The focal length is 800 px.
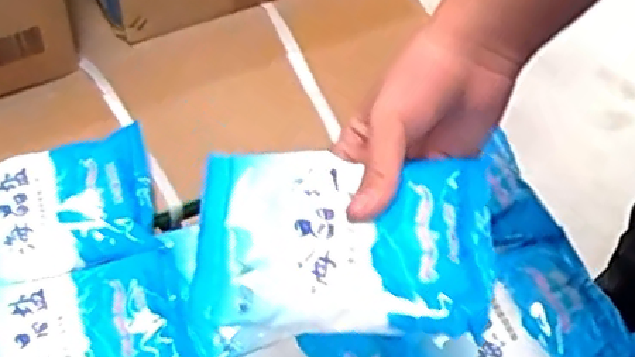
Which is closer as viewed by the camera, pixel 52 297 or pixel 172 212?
pixel 52 297

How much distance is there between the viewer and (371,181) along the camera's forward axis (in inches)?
17.97

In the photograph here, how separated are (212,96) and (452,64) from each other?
12.98 inches

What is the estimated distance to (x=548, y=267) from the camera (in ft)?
2.04

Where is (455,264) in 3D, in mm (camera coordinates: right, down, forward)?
(75, 47, 442)

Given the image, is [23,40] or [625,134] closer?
[23,40]

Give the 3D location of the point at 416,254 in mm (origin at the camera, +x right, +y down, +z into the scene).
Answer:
(54, 42, 441)

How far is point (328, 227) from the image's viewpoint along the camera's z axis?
0.45 metres

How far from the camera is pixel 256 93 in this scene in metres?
0.76

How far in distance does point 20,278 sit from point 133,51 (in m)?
0.25

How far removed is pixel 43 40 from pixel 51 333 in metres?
0.26

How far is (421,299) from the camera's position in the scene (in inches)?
16.82

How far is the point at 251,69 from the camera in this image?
75.7cm

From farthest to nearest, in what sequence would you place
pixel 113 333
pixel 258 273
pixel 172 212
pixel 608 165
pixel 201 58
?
pixel 608 165, pixel 201 58, pixel 172 212, pixel 113 333, pixel 258 273

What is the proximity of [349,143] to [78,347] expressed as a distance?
231 mm

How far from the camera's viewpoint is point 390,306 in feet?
1.39

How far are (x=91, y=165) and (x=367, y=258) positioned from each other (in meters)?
0.28

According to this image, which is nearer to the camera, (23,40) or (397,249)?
(397,249)

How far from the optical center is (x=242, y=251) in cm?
45.1

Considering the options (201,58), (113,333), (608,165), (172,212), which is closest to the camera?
(113,333)

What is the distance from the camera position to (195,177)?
28.99 inches

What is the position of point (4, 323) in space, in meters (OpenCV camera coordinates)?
(-0.217, 0.101, 0.542)

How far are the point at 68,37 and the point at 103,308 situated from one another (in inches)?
9.99
